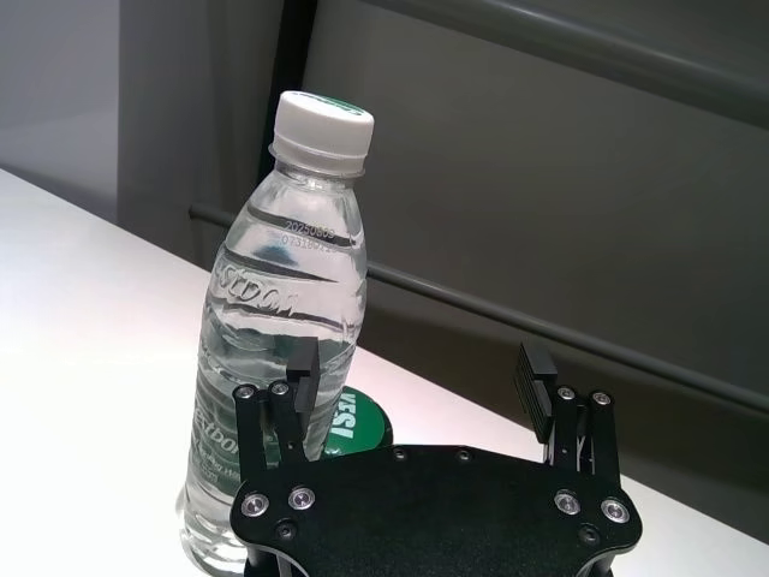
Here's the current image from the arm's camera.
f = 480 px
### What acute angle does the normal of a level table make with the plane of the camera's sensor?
26°

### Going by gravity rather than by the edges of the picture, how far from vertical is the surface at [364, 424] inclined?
76°

